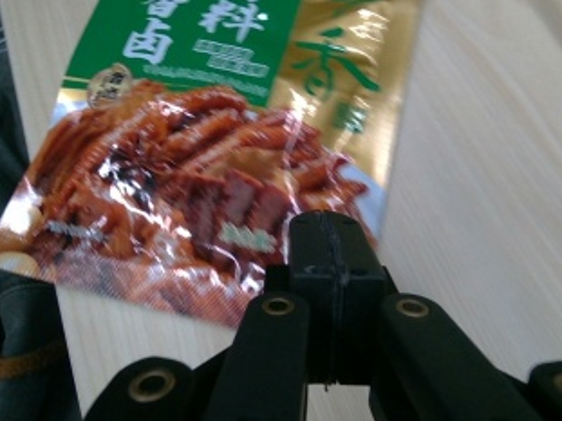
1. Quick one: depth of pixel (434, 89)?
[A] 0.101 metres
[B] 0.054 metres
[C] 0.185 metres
C
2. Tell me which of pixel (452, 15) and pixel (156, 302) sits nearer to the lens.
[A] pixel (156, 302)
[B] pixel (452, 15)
A
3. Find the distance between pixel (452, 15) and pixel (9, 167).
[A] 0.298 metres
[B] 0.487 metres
A
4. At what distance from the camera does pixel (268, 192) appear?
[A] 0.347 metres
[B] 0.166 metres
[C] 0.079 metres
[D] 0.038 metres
B
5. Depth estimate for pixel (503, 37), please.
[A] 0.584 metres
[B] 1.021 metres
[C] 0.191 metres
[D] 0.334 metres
C
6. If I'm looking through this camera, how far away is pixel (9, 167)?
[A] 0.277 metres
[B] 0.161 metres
A
